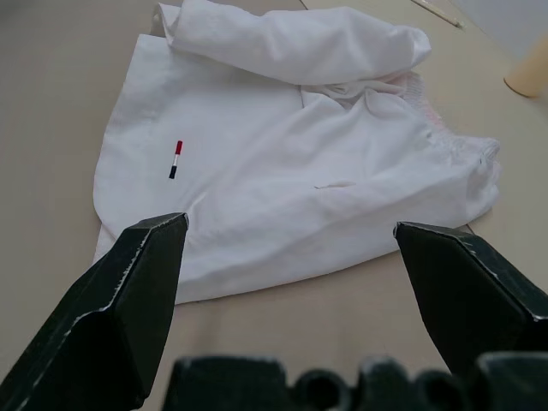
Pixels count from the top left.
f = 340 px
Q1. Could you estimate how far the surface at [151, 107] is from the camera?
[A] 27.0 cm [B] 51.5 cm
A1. [A] 27.0 cm

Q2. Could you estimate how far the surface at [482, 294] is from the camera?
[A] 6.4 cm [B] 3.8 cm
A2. [A] 6.4 cm

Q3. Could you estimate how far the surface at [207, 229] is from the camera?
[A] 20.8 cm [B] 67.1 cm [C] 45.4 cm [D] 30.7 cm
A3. [A] 20.8 cm

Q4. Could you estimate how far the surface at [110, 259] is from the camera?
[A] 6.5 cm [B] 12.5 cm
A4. [A] 6.5 cm

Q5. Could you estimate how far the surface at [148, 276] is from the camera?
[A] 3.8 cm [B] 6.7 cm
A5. [B] 6.7 cm

